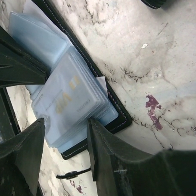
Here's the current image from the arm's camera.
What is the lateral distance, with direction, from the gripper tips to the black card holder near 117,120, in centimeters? 4.1 cm to the right
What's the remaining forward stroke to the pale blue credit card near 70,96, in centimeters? about 1.8 cm
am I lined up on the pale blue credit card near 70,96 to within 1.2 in yes
